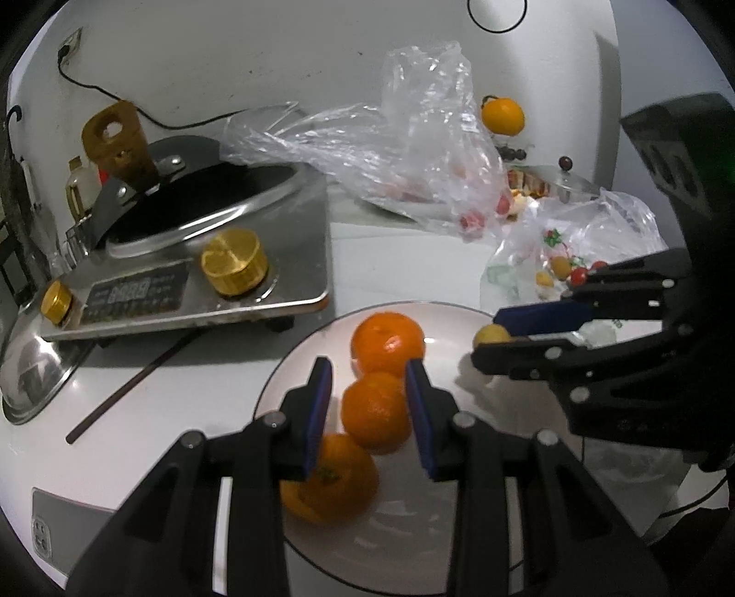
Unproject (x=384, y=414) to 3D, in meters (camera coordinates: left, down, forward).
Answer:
(-0.008, 0.053, 0.118)

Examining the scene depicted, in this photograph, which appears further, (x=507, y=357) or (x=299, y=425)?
(x=507, y=357)

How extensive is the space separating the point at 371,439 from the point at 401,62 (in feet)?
1.385

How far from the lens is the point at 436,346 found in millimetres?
189

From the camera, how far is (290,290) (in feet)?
0.527

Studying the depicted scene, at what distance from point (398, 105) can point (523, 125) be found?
392 millimetres

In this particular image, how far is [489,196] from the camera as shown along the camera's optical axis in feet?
1.090

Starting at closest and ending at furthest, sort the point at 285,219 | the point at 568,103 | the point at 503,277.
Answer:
the point at 285,219, the point at 503,277, the point at 568,103

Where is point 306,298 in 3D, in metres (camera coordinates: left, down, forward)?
(0.033, 0.001, 0.158)

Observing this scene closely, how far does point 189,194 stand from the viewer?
25.4 centimetres

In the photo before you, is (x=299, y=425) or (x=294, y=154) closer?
(x=299, y=425)

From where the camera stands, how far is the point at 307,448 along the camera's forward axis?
2.84 inches

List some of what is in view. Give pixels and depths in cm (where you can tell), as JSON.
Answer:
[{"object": "steel lid", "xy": [28, 377]}, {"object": "clear plastic bag", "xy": [414, 152]}, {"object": "chopstick", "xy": [115, 398]}, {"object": "white plate", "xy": [417, 528], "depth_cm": 10.0}, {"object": "induction cooker", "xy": [184, 280], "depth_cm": 16.9}]

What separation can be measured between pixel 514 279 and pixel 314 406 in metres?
0.228

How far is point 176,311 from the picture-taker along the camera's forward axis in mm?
154

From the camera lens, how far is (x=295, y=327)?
232 millimetres

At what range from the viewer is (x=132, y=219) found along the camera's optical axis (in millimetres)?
230

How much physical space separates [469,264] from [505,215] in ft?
0.459
